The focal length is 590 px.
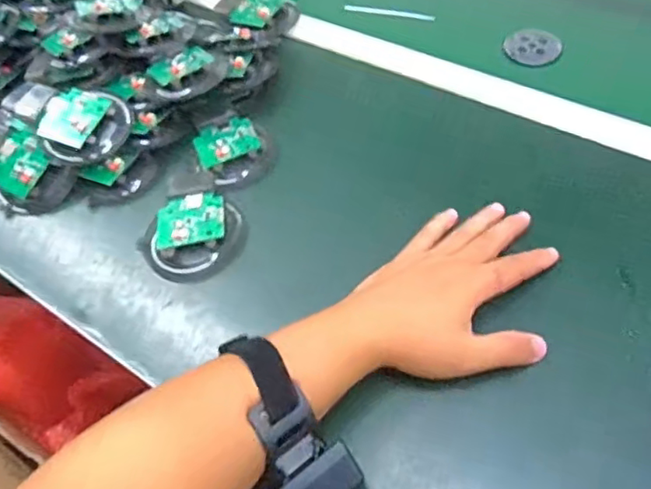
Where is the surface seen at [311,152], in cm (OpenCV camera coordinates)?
(-1.3, -9.8, 60.6)

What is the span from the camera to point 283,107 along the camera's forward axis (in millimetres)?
630

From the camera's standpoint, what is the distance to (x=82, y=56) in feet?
2.080

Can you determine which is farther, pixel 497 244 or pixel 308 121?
pixel 308 121

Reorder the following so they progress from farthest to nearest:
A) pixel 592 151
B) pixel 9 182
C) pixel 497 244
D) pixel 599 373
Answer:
pixel 9 182, pixel 592 151, pixel 497 244, pixel 599 373

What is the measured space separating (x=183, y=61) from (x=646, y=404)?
521 millimetres

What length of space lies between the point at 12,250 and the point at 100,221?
84 mm

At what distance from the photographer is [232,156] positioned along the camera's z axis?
1.925 ft

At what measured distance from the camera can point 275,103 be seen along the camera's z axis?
63.2cm

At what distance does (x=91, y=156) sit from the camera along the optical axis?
0.597m

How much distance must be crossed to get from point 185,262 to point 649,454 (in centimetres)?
39.5

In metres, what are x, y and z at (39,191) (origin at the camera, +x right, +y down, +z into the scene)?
(-0.282, -0.055, 0.604)

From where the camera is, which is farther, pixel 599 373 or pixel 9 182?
pixel 9 182

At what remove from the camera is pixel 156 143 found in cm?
61.3

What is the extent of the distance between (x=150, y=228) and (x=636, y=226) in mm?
437

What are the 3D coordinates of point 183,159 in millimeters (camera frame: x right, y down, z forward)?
(-144, -91, 612)

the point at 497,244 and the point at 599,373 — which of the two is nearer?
the point at 599,373

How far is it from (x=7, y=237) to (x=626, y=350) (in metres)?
0.565

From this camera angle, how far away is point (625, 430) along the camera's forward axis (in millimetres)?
403

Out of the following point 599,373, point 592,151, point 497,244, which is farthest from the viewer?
point 592,151

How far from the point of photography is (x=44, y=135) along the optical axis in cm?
59.7

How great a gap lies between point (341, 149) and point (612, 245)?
27.7cm

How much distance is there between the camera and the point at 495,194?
0.546 metres
